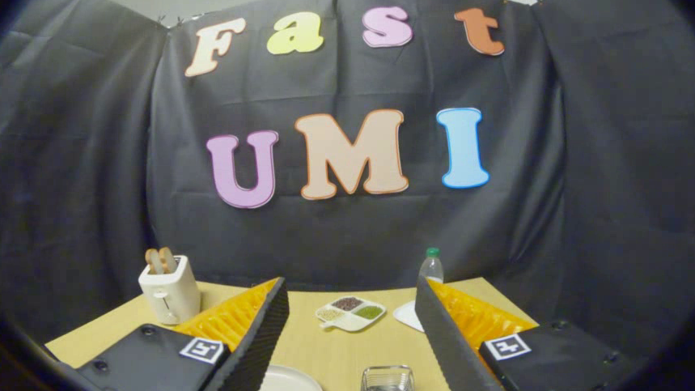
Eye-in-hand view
What is the Euclidean distance between the sectioned dish @ (351, 312) and the wooden table @ (336, 359)?
A) 37.7 cm
B) 10.9 cm
C) 20.2 cm
D) 70.0 cm
C
Is the sectioned dish @ (351, 312) in excess of 150 cm from the lens?
A) No
B) Yes
A
Compared with the wooden table @ (336, 359), is point (249, 21) closer to the camera?
A) No
B) Yes
A
Which has the larger depth value, point (434, 298) or point (225, 47)?
A) point (225, 47)
B) point (434, 298)
A
What is the distance between the camera and point (182, 27)?
A) 20.8 cm
B) 45.6 cm
C) 100.0 cm
D) 9.5 cm
C
How far is point (524, 214) from me, looking through this camera?
A) 77.4 cm
B) 680.9 cm
C) 329.9 cm
D) 159.8 cm
A
